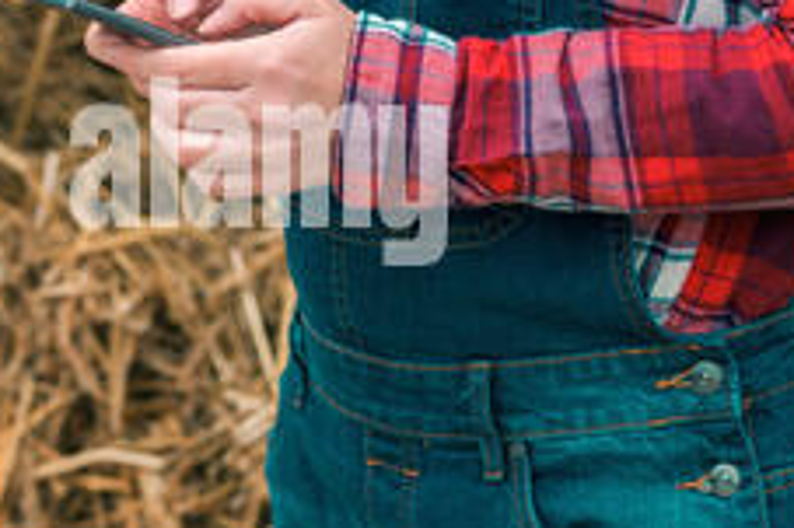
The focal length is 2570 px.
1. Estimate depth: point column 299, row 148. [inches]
57.4 in
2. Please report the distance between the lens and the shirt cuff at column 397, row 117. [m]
1.451 m
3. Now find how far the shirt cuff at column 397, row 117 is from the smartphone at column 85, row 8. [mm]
186 mm
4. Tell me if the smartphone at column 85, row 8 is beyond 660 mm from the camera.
Yep
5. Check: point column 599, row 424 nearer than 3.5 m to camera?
Yep
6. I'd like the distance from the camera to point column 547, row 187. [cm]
145.7 cm
